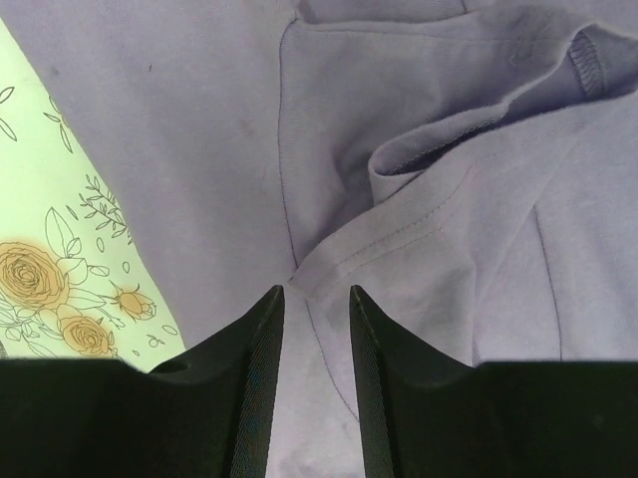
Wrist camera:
From where the picture was taken, the point at 487,206 is about 147 mm away.
The camera sees the point at 547,230 at a depth of 162 mm.
The picture puts the point at 307,324 at a depth of 183 mm.
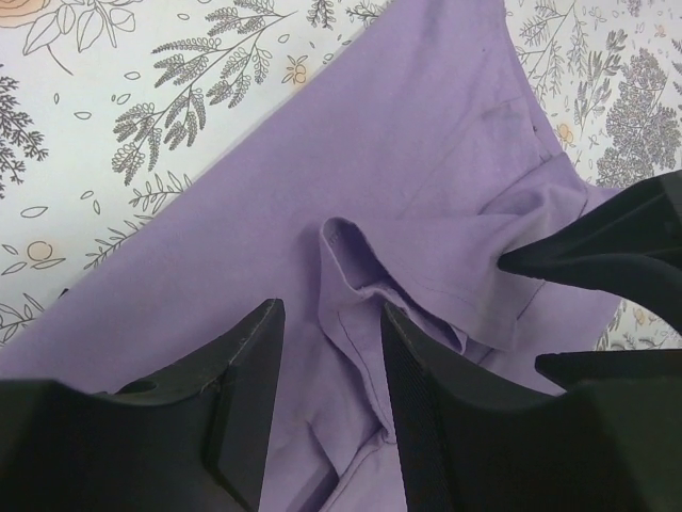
From where the picture was taken, the point at 429,249 is about 209 mm away.
The camera sees the point at 350,155 at a depth of 208 mm.
The picture puts the point at 25,258 at a depth of 146 mm.
